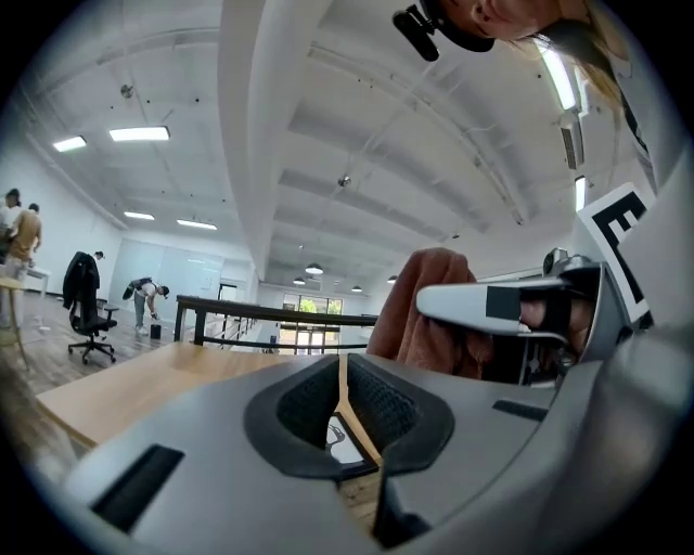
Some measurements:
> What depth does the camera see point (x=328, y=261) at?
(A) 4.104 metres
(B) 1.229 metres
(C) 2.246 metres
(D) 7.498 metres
(D)
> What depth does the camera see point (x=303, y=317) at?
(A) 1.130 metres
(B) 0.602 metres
(A)
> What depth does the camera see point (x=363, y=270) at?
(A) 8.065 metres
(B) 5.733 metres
(A)
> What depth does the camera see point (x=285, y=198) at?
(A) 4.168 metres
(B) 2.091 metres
(A)
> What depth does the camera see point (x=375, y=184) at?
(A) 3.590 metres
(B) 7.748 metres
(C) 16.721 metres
(A)
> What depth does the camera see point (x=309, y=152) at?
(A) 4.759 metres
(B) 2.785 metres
(B)
